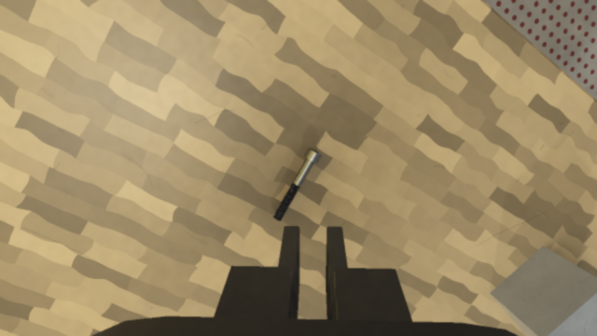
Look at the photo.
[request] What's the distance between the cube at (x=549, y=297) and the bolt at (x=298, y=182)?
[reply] ~154 mm
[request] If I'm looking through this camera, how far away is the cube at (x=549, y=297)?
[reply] ~230 mm
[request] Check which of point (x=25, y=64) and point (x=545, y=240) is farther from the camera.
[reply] Point (x=545, y=240)
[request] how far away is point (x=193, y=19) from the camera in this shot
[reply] ~181 mm
